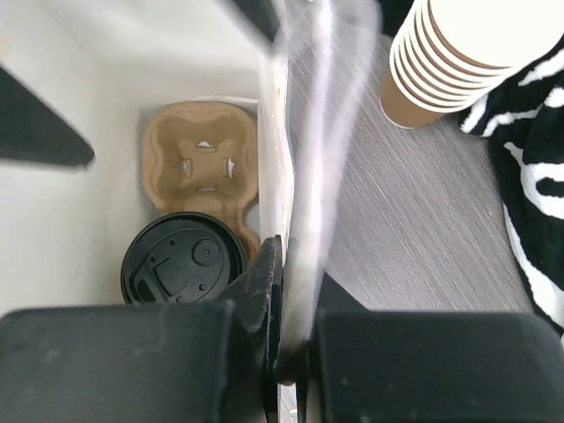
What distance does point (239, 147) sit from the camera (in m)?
0.37

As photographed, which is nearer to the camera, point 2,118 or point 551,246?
point 2,118

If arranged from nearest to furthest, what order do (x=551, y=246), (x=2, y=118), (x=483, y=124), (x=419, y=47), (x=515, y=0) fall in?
(x=2, y=118)
(x=515, y=0)
(x=419, y=47)
(x=551, y=246)
(x=483, y=124)

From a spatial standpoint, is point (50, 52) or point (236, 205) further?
point (236, 205)

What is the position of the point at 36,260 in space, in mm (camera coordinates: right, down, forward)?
(-137, 27, 224)

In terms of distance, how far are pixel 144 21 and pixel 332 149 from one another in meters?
0.22

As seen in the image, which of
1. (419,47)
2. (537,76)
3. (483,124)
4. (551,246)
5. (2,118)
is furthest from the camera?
(483,124)

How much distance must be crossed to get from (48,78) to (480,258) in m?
0.40

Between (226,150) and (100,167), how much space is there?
0.12 meters

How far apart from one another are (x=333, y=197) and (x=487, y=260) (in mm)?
172

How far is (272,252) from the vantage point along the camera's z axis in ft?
0.42

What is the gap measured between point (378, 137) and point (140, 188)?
240 millimetres

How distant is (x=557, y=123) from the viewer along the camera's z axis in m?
0.30

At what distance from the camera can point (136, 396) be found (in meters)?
0.03

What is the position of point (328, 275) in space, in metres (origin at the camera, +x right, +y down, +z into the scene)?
(0.013, 0.017, 0.106)

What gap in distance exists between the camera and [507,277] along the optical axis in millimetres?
396

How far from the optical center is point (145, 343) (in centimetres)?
3.4

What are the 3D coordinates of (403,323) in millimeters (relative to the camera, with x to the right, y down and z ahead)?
(11, 10, 34)

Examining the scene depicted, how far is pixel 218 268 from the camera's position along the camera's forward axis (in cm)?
28.3

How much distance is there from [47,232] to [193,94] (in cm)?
16.9

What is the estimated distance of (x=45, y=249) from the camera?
9.12 inches

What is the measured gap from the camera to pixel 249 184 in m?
0.36

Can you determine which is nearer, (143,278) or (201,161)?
(143,278)
